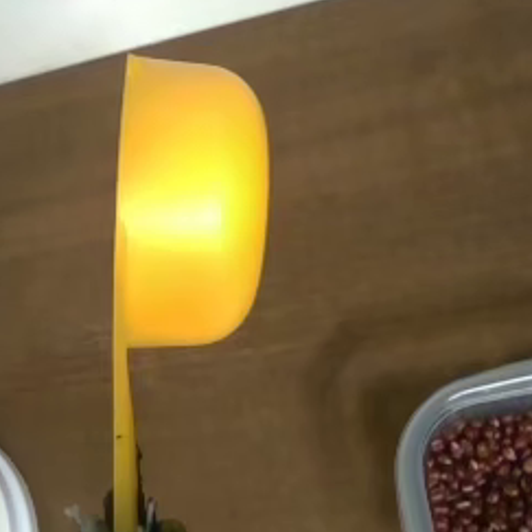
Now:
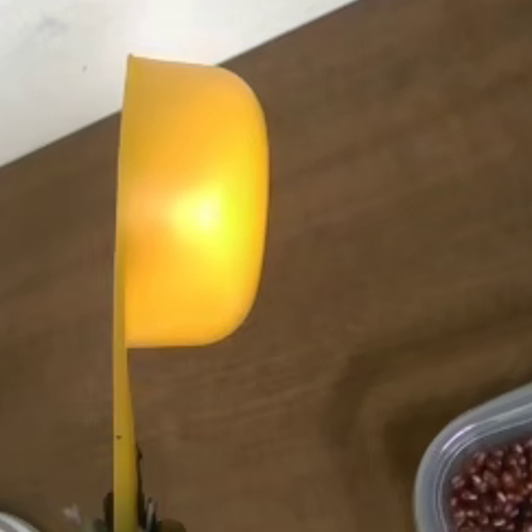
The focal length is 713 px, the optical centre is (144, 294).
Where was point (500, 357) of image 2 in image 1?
[480, 341]
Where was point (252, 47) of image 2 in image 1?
[280, 9]
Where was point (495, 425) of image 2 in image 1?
[477, 399]
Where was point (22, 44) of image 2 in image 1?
out of view
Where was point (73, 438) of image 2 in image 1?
[47, 364]
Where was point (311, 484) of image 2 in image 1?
[284, 437]
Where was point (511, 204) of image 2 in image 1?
[510, 201]
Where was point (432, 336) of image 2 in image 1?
[419, 312]
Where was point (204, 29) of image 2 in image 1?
out of view
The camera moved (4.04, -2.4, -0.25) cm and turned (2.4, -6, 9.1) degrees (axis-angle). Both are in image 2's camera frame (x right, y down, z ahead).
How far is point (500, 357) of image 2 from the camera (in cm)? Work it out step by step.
In image 1: (480, 341)
Lens distortion: small
With the camera's turn undone = (480, 341) rotated by (-2.4, 6, -9.1) degrees = (583, 311)
Shift in x = 583 - 500 = 83 px
Pixels from centre = 583 - 144 = 439 px
Depth = (focal length * move right - pixels from centre * move ahead) / shift = (713 * 4.04 - 439 * (-0.25)) / 83 = (2880.52 - (-109.75)) / 83 = 2990.27 / 83 = 36.0 cm
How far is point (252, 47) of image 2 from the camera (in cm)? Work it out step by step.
In image 1: (280, 9)
Lens distortion: small
With the camera's turn undone = (280, 9) rotated by (-2.4, 6, -9.1) degrees = (311, 13)
Shift in x = 311 - 252 = 59 px
Pixels from centre = 311 - 144 = 167 px
Depth = (focal length * move right - pixels from centre * move ahead) / shift = (713 * 4.04 - 167 * (-0.25)) / 59 = (2880.52 - (-41.75)) / 59 = 2922.27 / 59 = 49.5 cm
